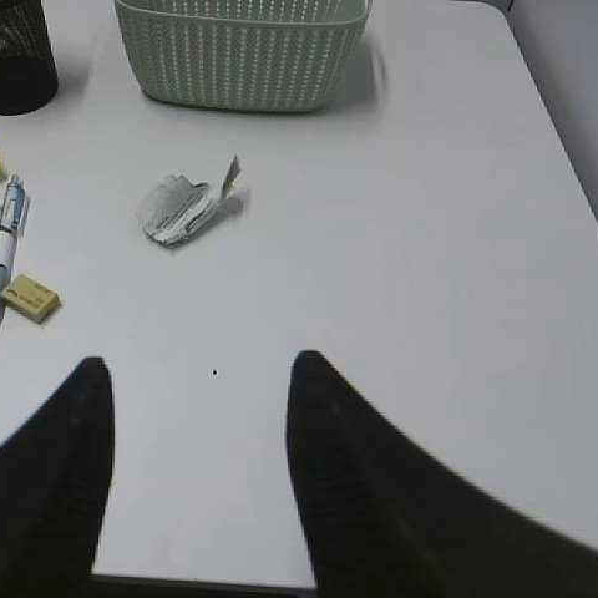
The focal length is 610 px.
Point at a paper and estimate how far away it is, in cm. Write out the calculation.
Location: (183, 209)
Edge pixels: (170, 175), (212, 218)
Size in pixels = √((212 − 170)² + (218 − 175)²) = 60 px
Actual size ≈ 4.6 cm
Depth = focal length × actual size / size in pixels = 610 × 4.6 / 60 = 46.8 cm
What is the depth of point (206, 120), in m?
0.513
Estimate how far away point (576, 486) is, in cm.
33.2
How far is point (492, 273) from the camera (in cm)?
41.8
